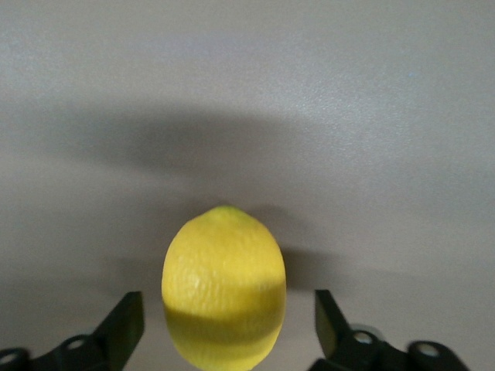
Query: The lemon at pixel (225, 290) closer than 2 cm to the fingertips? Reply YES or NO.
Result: NO
